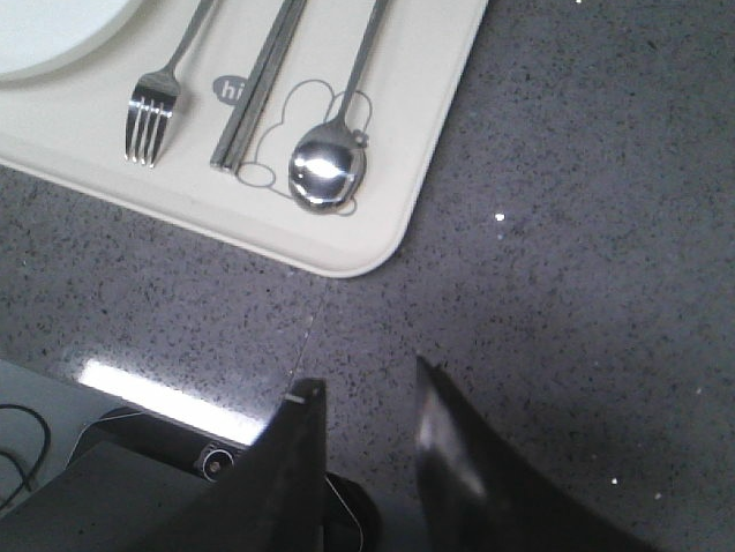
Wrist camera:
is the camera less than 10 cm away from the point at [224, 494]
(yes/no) yes
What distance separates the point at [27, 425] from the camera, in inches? 45.3 in
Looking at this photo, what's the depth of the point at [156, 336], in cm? 28.7 cm
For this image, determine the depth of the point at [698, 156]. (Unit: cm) 30.1 cm
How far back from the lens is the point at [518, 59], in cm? 31.6 cm
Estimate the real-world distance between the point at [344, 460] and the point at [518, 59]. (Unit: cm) 23.2 cm
